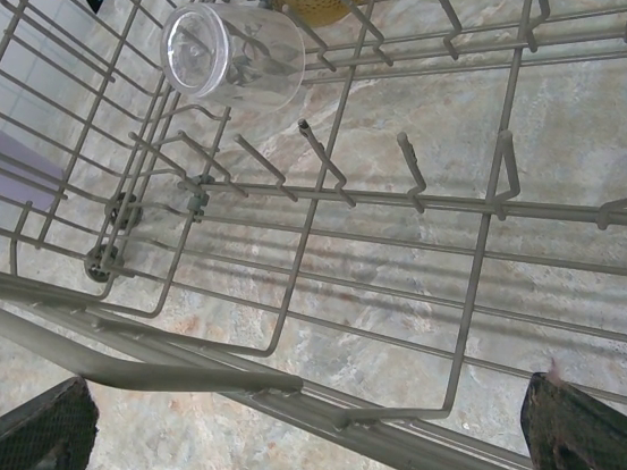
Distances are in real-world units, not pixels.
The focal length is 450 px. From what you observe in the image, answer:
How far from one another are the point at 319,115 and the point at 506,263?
18.9 centimetres

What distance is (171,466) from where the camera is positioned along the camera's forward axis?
0.316 m

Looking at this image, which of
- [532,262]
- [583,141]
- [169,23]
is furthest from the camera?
[169,23]

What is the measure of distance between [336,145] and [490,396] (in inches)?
8.04

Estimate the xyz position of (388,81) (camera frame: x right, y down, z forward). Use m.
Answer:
(0.057, -0.118, 0.343)

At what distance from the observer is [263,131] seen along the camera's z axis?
38.9cm

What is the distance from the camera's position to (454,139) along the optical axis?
30.0 cm

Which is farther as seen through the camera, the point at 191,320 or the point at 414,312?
the point at 191,320

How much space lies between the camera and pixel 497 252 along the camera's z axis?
0.242 meters

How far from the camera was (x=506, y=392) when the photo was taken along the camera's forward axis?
23.5 centimetres

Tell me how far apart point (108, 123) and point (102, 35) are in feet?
0.583

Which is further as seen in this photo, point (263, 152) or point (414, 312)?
point (263, 152)

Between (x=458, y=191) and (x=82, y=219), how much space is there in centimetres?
39.6

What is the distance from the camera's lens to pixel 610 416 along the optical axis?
0.239 ft

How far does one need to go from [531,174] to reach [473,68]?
0.300 feet

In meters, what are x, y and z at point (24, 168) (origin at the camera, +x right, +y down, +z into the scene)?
(-0.237, -0.054, 0.353)

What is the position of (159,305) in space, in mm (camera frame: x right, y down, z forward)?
(-117, 54, 333)

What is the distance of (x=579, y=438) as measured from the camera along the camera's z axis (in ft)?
0.251

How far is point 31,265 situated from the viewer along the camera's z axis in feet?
1.636

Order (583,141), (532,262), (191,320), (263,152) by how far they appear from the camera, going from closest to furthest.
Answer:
(532,262)
(583,141)
(191,320)
(263,152)

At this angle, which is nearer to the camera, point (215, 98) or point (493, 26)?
point (215, 98)

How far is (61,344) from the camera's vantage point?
0.100 m

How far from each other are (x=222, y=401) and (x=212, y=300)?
0.256 ft
